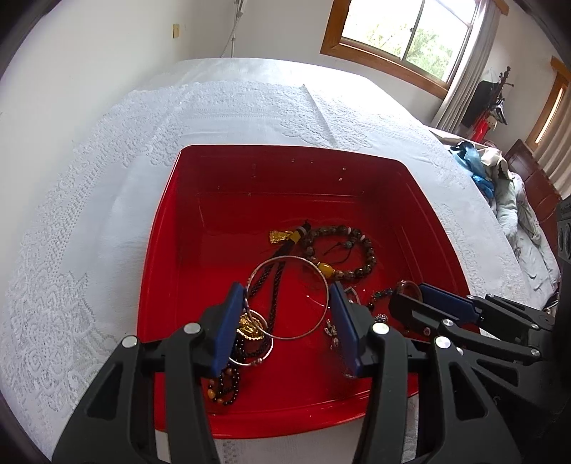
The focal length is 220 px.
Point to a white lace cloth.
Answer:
(89,213)

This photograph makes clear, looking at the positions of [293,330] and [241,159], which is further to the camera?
[241,159]

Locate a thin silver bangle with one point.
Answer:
(310, 329)

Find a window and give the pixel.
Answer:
[403,32]

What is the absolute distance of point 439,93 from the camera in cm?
155.1

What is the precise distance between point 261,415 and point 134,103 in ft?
2.170

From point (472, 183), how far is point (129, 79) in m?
1.134

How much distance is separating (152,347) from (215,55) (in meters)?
1.688

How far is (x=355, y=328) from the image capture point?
0.259 feet

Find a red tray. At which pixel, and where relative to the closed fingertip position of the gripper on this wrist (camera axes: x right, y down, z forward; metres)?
[167, 228], offset (-0.097, -0.041, 0.031)

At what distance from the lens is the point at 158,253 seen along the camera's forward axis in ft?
0.456

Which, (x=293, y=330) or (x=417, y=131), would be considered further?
(x=417, y=131)

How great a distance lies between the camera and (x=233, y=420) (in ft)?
0.371

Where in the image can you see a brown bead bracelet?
(369,255)

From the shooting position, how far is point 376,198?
0.270m

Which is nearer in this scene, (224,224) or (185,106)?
(224,224)

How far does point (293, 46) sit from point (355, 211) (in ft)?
5.593

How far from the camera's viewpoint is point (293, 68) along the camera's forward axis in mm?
693

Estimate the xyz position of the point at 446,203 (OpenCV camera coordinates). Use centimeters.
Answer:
(28.9, -5.9, 31.9)

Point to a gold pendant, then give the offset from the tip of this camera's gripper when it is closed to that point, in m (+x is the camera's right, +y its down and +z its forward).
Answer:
[278, 236], offset (-0.007, -0.034, 0.090)

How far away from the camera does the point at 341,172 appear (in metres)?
0.241

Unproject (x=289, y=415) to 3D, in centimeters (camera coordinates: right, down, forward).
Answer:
(0.3, 13.3, 12.2)

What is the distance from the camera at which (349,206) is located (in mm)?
267
